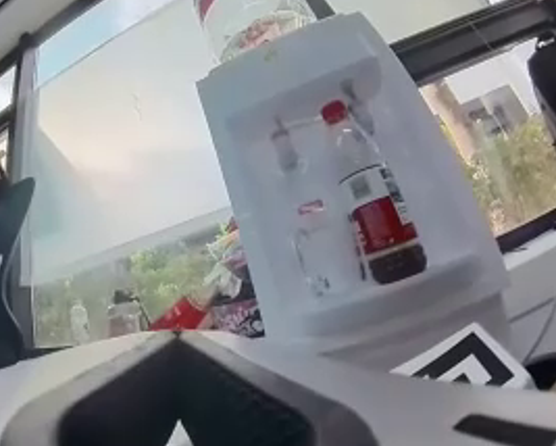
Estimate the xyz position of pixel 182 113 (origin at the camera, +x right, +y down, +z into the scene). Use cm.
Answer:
(-37.3, -44.7, 118.3)

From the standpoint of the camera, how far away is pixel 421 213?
1.266 ft

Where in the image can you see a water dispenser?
(340, 271)

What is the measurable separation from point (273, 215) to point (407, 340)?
216 millimetres

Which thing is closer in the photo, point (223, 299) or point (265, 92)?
point (265, 92)

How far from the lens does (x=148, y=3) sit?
138.4 centimetres

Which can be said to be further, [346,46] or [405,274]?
[346,46]

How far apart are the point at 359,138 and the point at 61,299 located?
1343 mm

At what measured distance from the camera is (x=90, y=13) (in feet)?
4.936

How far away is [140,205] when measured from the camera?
1.140 metres

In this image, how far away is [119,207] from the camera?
115.9 cm

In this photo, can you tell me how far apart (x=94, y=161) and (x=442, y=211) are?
1352 millimetres

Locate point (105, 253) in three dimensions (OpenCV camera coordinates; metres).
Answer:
(-0.681, 0.139, 1.132)

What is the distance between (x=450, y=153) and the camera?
1.271 feet

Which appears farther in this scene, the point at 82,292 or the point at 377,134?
the point at 82,292

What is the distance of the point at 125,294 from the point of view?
916 mm

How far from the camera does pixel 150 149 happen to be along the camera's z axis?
3.874 feet

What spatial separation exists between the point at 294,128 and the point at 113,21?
1705mm
